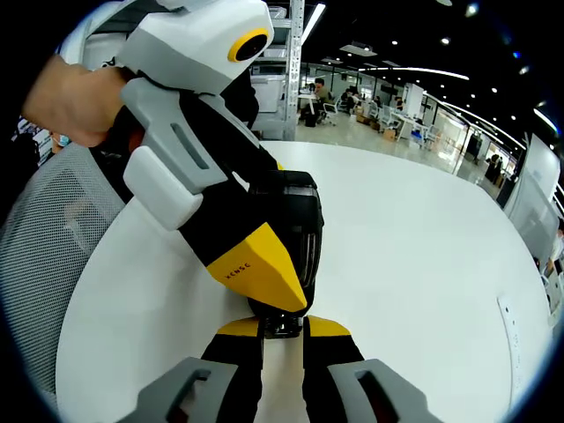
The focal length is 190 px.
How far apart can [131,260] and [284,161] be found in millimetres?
299

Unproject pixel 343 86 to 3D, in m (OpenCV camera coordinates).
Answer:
(1.783, -4.216, 4.289)

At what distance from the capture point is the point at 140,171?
4.5cm

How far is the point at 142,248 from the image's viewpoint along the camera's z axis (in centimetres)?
16.8

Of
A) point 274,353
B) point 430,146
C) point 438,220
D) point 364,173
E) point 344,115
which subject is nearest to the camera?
point 274,353

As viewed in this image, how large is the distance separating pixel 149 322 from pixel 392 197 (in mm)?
356

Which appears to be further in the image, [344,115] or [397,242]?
[344,115]

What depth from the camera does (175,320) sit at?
11.8 centimetres

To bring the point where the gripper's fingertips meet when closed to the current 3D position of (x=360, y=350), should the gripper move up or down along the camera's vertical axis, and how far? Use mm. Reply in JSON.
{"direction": "down", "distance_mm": 32}

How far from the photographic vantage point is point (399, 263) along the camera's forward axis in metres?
0.172

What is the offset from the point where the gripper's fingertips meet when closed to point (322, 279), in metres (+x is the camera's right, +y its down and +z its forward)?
(0.030, -0.014, 0.032)

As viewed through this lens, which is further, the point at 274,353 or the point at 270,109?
the point at 270,109

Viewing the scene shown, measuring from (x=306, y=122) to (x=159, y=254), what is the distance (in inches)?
159.87

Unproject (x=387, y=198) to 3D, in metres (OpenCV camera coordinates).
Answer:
(0.165, -0.043, 0.265)

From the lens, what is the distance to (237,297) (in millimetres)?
141

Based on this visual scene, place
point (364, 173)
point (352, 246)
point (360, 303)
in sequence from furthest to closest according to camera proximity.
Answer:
point (364, 173) → point (352, 246) → point (360, 303)

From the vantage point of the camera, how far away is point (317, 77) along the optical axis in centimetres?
417.8

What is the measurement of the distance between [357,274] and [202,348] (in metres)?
0.147

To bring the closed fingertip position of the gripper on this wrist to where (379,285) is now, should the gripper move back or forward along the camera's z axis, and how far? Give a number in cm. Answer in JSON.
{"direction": "forward", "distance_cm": 2.6}

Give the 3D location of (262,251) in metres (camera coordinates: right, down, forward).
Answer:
(-0.008, 0.010, 0.069)

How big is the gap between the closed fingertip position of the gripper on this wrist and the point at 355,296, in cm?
6.1

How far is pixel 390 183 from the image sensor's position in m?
0.309

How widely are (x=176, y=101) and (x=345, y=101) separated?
5932 mm

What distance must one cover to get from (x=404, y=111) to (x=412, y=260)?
5639 mm

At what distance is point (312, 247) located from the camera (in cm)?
9.9

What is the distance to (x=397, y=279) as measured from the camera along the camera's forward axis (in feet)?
0.512
